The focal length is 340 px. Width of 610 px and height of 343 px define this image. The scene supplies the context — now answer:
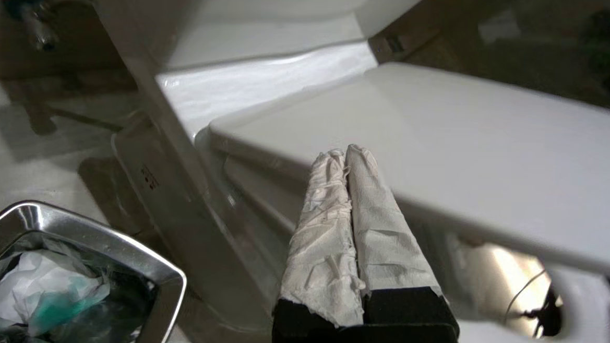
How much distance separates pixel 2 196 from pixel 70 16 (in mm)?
323

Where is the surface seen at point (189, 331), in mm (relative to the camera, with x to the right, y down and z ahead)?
(-233, 324, 682)

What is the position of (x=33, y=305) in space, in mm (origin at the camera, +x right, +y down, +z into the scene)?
(-325, 160, 406)

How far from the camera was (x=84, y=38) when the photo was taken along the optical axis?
630 mm

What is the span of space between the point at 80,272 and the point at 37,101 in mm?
406

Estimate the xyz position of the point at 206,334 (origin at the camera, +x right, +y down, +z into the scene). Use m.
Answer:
(-0.202, 0.338, 0.696)

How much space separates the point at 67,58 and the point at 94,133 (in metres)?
0.147

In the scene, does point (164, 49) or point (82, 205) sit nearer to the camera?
point (164, 49)

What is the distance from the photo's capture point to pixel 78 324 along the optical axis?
40.4 cm

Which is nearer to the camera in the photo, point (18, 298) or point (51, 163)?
point (18, 298)

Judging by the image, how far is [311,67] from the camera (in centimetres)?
48.2

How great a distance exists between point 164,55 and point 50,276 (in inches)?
12.49

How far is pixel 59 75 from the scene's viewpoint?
69.2cm

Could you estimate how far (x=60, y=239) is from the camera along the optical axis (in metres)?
0.404

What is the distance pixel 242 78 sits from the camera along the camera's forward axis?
414mm

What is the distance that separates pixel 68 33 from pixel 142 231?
382 millimetres

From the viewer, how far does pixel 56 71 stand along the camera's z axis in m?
0.679

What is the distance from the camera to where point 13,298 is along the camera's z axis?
401 millimetres

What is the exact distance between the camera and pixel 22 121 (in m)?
0.633

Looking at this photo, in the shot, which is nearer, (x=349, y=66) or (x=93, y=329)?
(x=93, y=329)

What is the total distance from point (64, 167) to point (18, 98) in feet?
0.496
